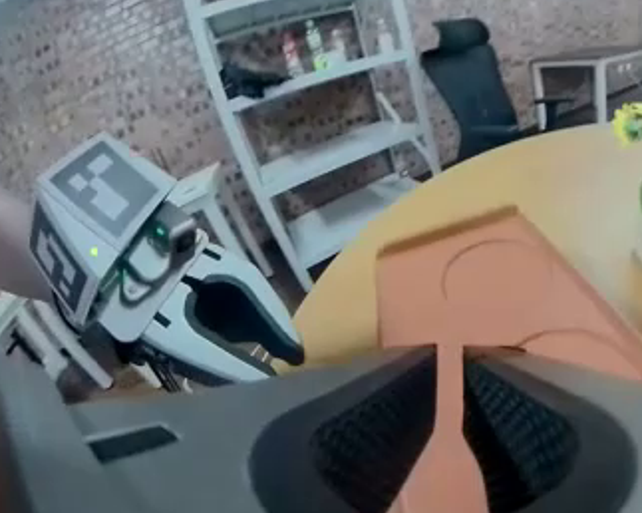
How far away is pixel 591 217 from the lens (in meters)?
0.241

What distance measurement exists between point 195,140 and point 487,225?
191.4 centimetres

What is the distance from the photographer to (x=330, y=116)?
5.840ft

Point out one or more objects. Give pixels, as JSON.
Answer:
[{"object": "shelf rack", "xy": [291, 76]}]

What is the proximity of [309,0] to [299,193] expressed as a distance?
44.34 inches

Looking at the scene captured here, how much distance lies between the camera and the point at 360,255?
1.307 feet

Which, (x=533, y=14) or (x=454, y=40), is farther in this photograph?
(x=533, y=14)

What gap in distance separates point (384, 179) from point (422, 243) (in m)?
1.832

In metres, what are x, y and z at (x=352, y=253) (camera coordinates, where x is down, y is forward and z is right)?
(-0.004, 0.408, 0.041)

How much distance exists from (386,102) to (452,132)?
0.570m

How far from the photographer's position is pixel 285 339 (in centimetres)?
24.9

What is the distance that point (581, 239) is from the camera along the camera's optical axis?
23.0cm

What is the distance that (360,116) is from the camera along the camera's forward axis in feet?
5.871

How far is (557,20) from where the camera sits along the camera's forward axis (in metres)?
1.366

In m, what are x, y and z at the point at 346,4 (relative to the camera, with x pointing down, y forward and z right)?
(-1.423, 1.412, 0.026)

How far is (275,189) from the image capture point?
138.8 centimetres

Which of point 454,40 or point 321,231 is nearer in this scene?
point 454,40
